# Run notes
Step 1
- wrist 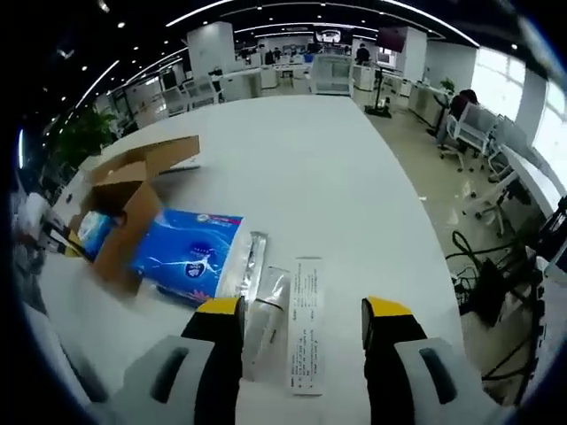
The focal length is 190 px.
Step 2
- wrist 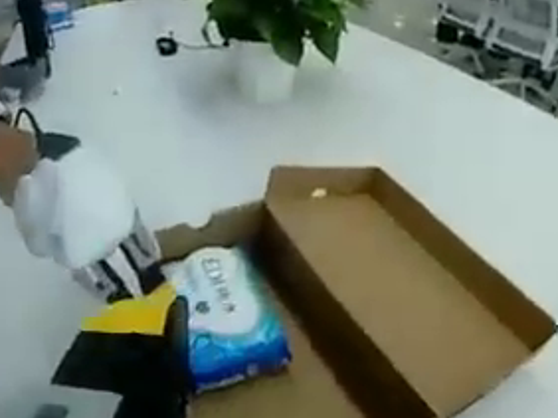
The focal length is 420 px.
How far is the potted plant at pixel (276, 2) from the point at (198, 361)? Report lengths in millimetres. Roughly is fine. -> 615 mm.
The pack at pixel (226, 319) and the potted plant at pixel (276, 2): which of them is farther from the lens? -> The potted plant.
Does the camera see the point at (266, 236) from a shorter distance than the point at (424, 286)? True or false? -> False.
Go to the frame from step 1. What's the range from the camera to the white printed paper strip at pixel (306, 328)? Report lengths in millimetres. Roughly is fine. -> 123 mm.
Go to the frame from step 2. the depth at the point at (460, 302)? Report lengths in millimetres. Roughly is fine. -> 391 mm.
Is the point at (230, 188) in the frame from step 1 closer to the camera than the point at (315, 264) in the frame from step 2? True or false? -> True.
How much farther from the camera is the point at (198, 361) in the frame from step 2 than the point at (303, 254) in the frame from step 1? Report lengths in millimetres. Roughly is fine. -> 121 mm.
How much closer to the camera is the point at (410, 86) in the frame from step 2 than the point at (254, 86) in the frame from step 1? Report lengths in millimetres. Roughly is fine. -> 1961 mm.
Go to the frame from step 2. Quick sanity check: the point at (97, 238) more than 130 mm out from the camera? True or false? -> True.
